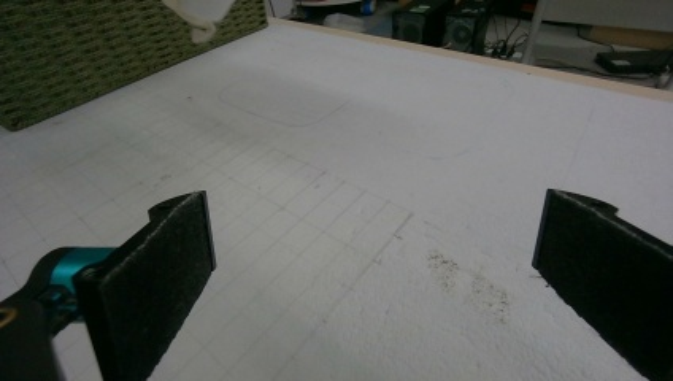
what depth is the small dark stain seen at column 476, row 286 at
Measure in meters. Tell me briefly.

Somewhere near 0.190 meters.

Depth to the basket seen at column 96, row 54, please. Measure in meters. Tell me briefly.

Maybe 0.387 meters.

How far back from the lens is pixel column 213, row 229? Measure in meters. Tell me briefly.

Roughly 0.235 meters from the viewpoint.

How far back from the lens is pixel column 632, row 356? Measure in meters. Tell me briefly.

Close to 0.066 meters.

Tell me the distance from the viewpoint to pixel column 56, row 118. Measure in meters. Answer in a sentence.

I'd estimate 0.372 meters.

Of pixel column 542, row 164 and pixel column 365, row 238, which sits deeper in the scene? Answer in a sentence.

I think pixel column 542, row 164.

